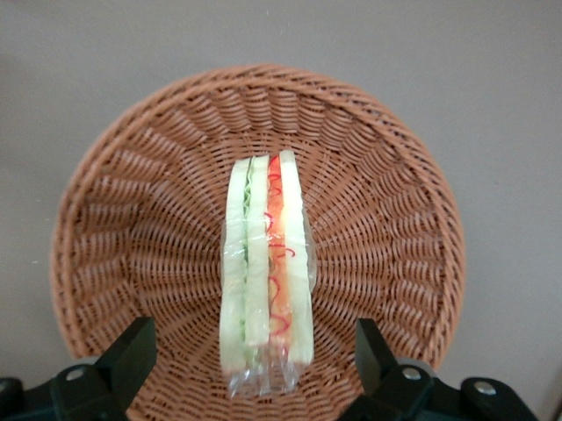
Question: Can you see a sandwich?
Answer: Yes.

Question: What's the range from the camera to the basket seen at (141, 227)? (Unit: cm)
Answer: 27.9

